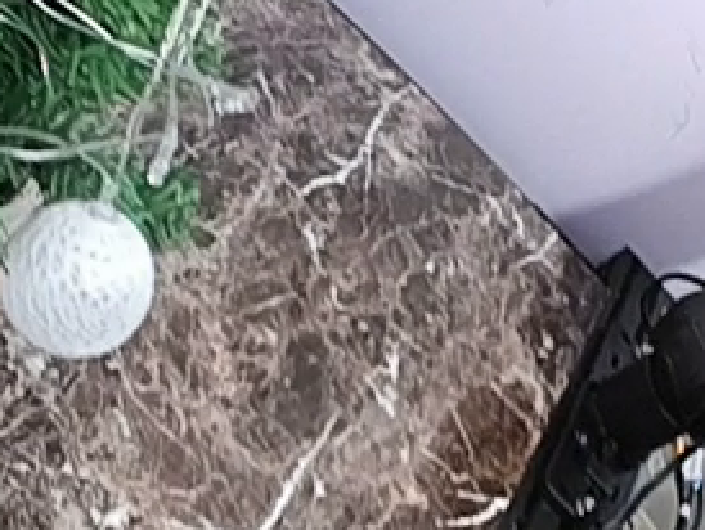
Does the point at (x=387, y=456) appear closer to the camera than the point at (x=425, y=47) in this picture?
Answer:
yes
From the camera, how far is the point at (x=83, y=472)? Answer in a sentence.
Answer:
The camera is 37.4 cm from the point at (x=83, y=472).
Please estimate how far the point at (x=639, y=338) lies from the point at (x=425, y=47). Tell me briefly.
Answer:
Straight line: 31.4 cm.
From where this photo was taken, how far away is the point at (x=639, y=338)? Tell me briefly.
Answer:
Close to 70.5 cm.
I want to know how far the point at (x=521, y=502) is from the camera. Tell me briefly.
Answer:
Roughly 52.4 cm from the viewpoint.
